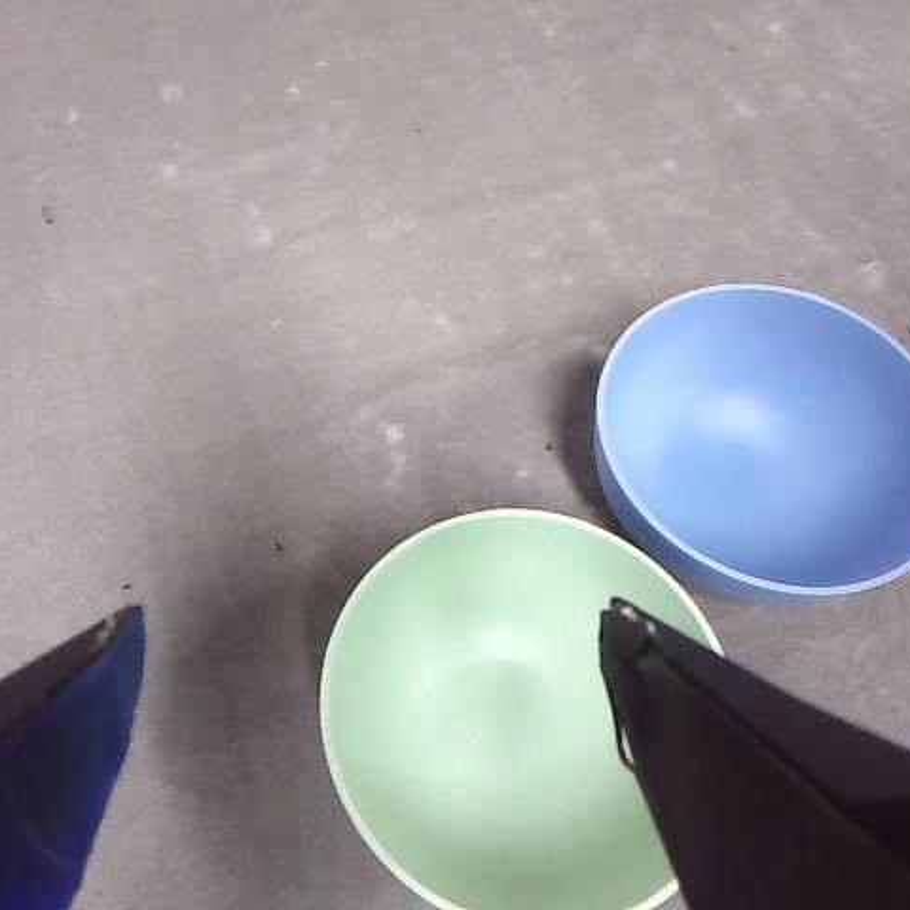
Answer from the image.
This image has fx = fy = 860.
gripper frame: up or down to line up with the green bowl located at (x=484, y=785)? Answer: down
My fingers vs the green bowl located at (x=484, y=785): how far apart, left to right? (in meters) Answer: 0.045 meters right
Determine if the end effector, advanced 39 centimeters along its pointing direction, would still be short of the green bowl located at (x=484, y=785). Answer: no
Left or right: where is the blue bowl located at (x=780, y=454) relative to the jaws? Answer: right
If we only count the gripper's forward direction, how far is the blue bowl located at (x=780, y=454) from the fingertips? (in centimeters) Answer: 28.8 centimeters
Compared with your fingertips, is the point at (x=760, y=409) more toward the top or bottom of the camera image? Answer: top
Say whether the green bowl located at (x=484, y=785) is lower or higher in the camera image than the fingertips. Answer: lower
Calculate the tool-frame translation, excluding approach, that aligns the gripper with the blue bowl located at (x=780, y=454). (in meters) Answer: 0.201 meters right, 0.078 meters down
